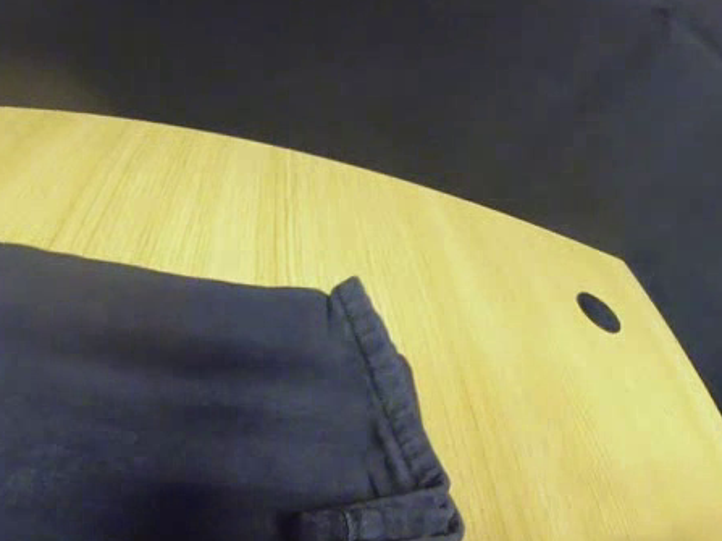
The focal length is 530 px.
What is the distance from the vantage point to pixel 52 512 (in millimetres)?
131

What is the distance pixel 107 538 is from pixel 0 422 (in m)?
0.065

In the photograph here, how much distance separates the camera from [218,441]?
0.600ft

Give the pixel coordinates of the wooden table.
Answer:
(593, 496)

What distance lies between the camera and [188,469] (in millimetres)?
167

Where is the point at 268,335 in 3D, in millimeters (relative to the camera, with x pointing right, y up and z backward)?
(-43, -34, -237)

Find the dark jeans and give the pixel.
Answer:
(12, 464)

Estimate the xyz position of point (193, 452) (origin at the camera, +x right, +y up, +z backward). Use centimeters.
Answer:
(-6.4, -7.5, -17.4)

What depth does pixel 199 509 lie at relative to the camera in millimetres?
155

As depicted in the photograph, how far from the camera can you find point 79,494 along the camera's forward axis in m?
0.141

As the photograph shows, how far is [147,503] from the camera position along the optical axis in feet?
0.490

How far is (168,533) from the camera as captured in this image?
0.143m

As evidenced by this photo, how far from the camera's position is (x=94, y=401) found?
0.575ft

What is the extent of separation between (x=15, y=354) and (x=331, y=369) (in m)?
0.142
